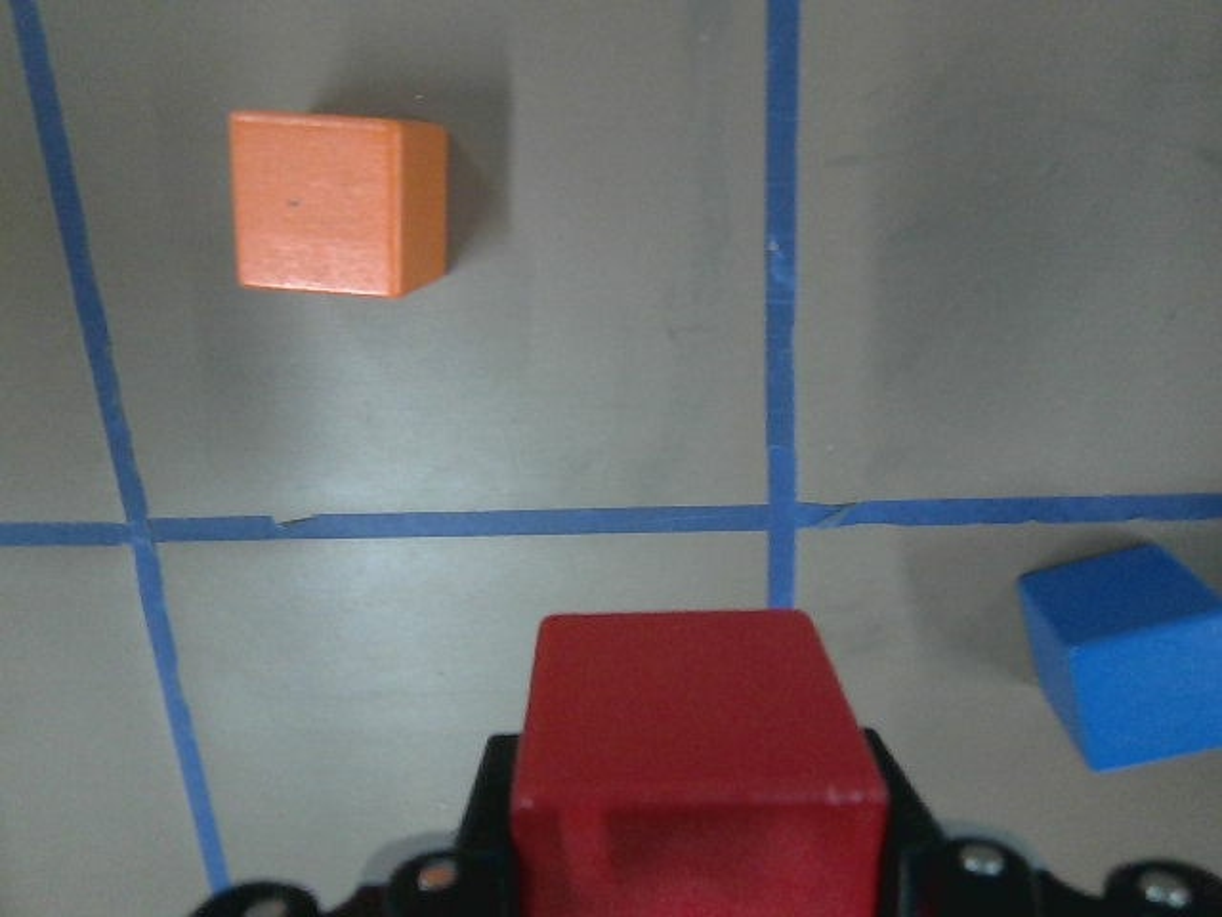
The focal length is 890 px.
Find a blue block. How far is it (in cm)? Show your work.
Location: (1121, 625)
Edge pixels: (1111, 554), (1153, 758)
Apparent size = sqrt((1153 - 1111)**2 + (758 - 554)**2) = 208 px
True size ~ 6.7 cm
Depth = focal length * true size / apparent size = 890 * 6.7 / 208 = 28.7 cm
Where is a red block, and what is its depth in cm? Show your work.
Location: (697, 778)
Edge pixels: (516, 764), (873, 764)
Apparent size = 873 - 516 = 357 px
True size ~ 4.9 cm
Depth = focal length * true size / apparent size = 890 * 4.9 / 357 = 12.2 cm
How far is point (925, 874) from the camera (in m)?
0.111
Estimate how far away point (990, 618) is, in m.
0.325
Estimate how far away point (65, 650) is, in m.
0.366
